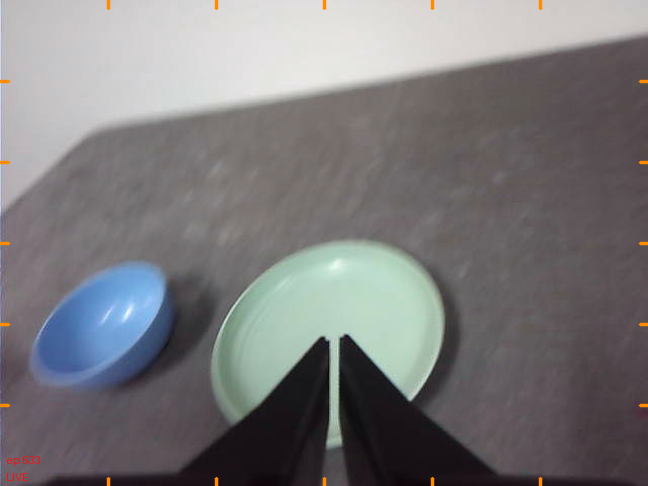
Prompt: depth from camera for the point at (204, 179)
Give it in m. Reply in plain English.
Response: Maybe 0.676 metres.

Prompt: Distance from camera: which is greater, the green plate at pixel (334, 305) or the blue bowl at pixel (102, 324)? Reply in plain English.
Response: That's the blue bowl.

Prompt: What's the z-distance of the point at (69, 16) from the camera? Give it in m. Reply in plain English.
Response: 0.771 metres, roughly.

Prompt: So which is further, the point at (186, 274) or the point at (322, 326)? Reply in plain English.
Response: Probably the point at (186, 274).

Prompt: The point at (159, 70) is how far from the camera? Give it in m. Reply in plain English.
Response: Around 0.808 metres.

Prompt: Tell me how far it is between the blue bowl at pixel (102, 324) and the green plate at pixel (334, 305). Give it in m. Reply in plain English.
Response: It's about 0.256 metres.

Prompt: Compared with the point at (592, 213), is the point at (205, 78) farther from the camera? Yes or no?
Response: Yes.

